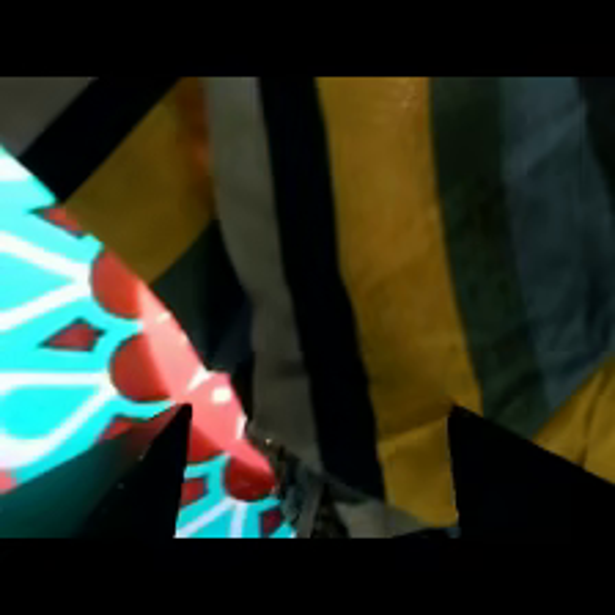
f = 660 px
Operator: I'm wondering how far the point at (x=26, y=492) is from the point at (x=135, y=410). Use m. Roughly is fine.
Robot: 0.06 m
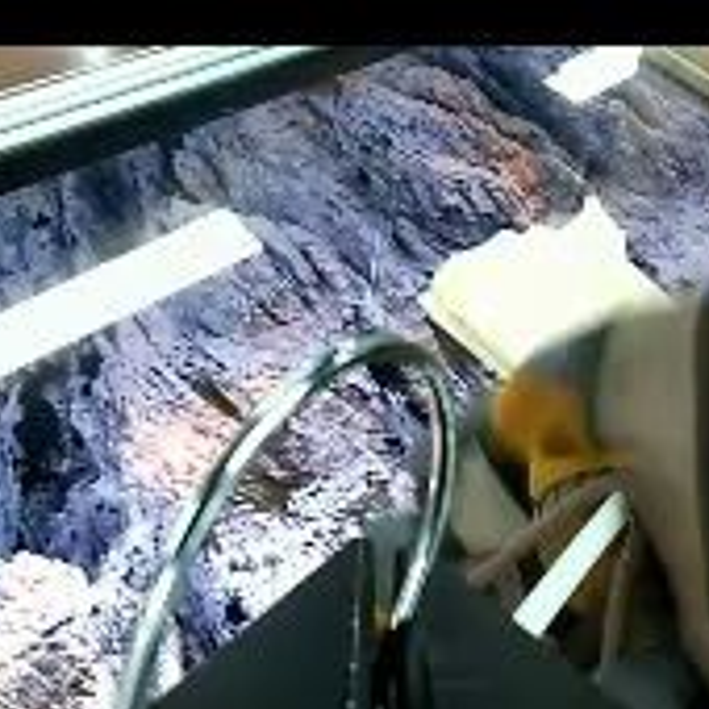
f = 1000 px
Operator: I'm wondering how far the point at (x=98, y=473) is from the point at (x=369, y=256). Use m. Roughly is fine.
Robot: 0.28 m
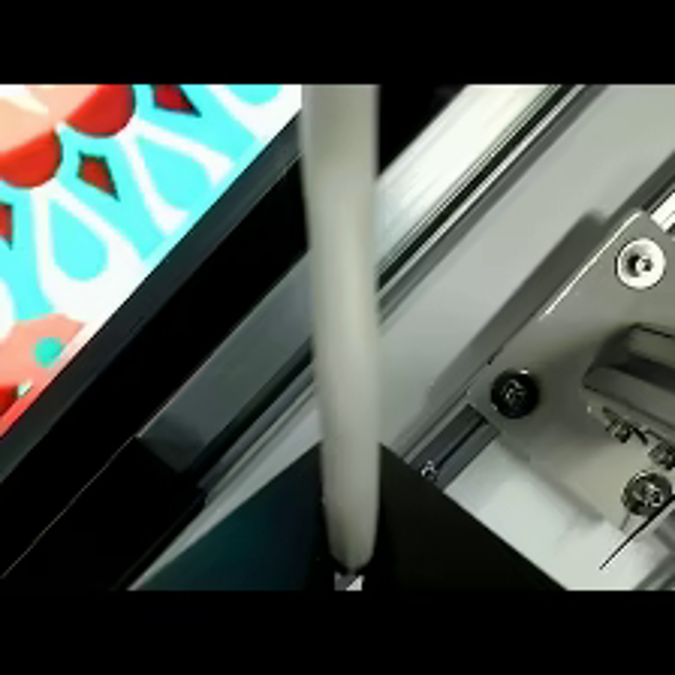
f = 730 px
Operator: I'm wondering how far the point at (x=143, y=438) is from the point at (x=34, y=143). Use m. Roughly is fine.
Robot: 0.12 m
